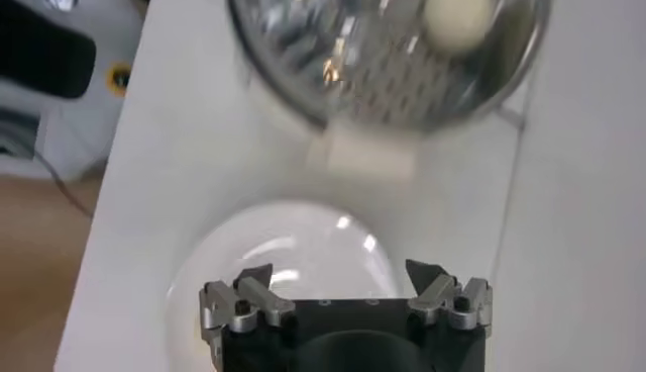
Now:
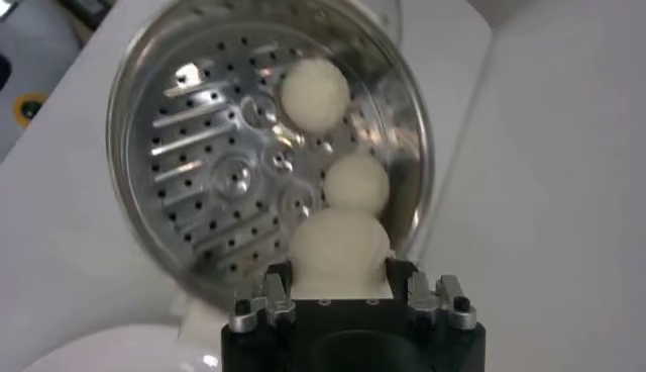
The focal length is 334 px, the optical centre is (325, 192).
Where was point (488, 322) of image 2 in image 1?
[628, 148]
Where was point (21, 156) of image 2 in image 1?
[140, 74]
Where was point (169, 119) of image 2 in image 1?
out of view
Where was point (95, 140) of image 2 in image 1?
[192, 48]
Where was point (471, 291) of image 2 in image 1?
[599, 125]
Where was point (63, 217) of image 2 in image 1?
[186, 123]
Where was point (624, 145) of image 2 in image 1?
out of view
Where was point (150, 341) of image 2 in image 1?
[286, 218]
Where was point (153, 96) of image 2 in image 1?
out of view
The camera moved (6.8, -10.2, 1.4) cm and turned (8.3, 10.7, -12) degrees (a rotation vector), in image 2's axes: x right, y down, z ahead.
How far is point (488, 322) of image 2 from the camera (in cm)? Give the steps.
In image 1: (628, 148)
Lens distortion: small
Corrected for the turn = (628, 148) rotated by (-8.3, -10.7, 12) degrees = (528, 249)
Parallax in y = 249 − 322 = -73 px
Pixels from centre = 249 − 192 = 57 px
Depth = (focal length × move down − pixels from centre × move ahead) / parallax = (334 × (-10.2) − 57 × 1.4) / (-73) = (-3406.8 − 79.8) / (-73) = -3486.6 / (-73) = 47.8 cm
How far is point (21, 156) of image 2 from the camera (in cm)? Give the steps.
In image 1: (140, 74)
Lens distortion: small
Corrected for the turn = (140, 74) rotated by (-8.3, -10.7, 12) degrees = (88, 71)
Parallax in y = 71 − 156 = -85 px
Pixels from centre = 71 − 192 = -121 px
Depth = (focal length × move down − pixels from centre × move ahead) / parallax = (334 × (-10.2) − (-121) × 1.4) / (-85) = (-3406.8 − (-169.4)) / (-85) = -3237.4 / (-85) = 38.1 cm
